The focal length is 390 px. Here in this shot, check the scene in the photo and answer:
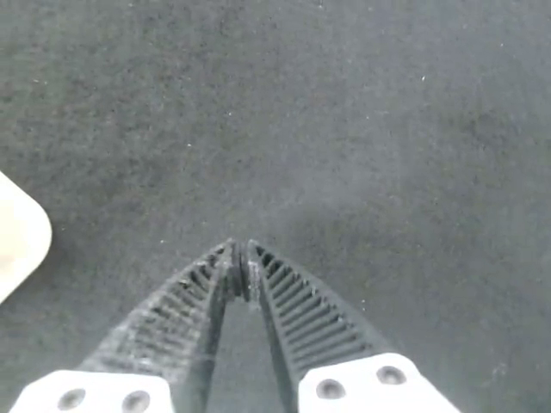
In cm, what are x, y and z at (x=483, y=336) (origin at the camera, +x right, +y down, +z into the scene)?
(9.4, 6.0, 17.3)

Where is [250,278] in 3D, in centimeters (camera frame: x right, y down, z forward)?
(-0.6, 2.5, 12.4)

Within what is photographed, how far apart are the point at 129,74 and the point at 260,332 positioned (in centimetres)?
12.9

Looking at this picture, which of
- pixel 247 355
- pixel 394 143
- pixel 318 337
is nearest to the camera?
pixel 318 337

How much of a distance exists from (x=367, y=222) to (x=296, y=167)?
41 millimetres

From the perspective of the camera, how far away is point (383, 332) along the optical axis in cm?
17.0

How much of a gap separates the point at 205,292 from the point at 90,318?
3.24 inches

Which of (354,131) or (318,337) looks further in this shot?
(354,131)

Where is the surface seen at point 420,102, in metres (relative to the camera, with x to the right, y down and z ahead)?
(0.073, -0.047, 0.190)

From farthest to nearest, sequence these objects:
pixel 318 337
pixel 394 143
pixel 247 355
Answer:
pixel 394 143, pixel 247 355, pixel 318 337

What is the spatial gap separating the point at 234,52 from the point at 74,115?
0.078 m

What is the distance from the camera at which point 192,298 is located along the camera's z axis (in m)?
0.102

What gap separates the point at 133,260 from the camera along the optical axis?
0.165 metres

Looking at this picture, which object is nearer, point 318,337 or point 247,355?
point 318,337

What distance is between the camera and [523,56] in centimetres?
20.0

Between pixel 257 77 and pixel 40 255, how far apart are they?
0.397 ft

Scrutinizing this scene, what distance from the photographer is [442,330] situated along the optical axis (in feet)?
0.565

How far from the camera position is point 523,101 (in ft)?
0.641

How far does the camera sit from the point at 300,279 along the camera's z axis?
10.9cm

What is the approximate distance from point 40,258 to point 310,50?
5.95 inches

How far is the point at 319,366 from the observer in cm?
8.3

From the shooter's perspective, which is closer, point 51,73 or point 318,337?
point 318,337

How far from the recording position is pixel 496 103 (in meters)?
0.194
